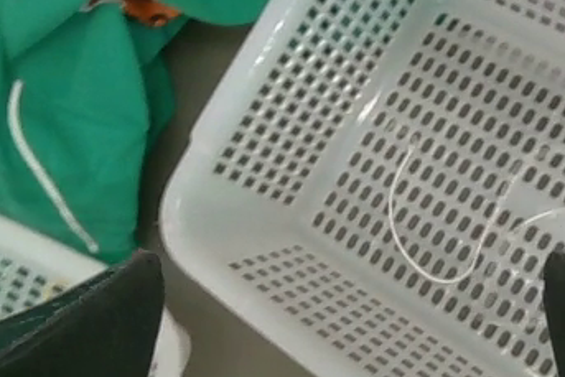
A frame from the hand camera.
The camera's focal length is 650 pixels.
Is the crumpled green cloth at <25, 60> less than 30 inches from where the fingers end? yes
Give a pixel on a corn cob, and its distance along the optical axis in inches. not in the image
